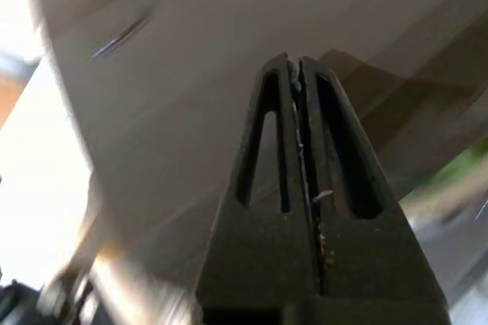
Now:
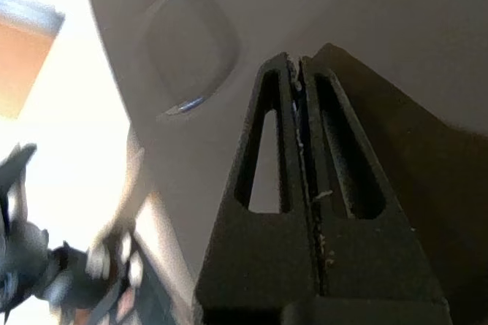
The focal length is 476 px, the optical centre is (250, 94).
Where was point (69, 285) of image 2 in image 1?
[19, 322]
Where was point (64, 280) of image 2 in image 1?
[16, 316]
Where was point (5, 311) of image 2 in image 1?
out of view
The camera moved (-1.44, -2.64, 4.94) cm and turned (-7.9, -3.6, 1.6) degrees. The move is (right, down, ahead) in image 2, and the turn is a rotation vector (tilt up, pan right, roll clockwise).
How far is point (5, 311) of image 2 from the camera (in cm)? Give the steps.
In image 1: out of view, so can't triangulate
Estimated depth ≈ 49.5 cm
